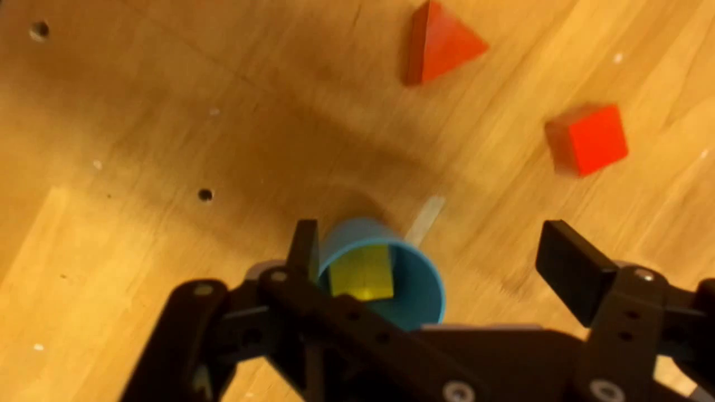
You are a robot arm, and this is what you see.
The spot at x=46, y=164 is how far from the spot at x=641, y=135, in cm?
40.3 cm
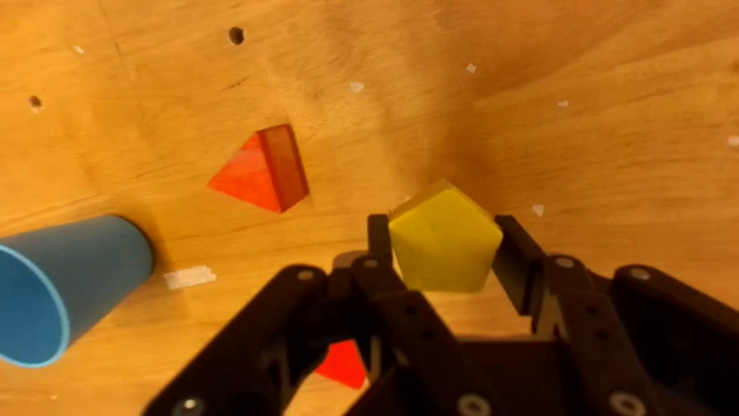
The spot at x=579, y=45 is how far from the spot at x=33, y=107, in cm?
33.9 cm
